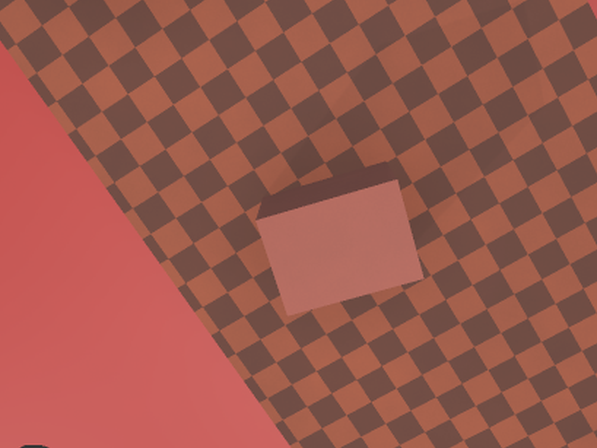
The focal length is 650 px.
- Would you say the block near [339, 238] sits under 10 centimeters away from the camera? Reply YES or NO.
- NO.
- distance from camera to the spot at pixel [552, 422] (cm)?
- 30.1 centimeters, roughly.
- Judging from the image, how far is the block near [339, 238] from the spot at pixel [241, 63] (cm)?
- Best guess: 8.1 centimeters.
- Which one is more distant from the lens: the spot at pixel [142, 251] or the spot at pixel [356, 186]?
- The spot at pixel [142, 251] lies farther out.
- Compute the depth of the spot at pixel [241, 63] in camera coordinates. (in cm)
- I'd say 26.0 centimeters.
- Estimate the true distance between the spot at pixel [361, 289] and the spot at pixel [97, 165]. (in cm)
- approx 12.1 centimeters
